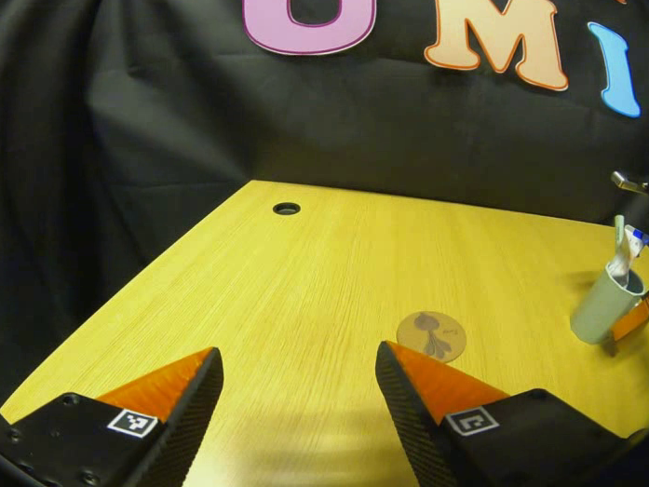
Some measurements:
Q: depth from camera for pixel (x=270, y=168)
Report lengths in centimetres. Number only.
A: 63.1
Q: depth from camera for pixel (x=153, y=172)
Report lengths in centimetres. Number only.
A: 59.8
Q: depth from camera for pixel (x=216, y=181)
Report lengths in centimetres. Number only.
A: 64.5
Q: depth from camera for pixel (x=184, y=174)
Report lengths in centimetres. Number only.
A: 61.8
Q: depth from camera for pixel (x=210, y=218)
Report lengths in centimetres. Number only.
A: 51.8
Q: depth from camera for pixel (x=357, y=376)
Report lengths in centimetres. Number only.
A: 25.6
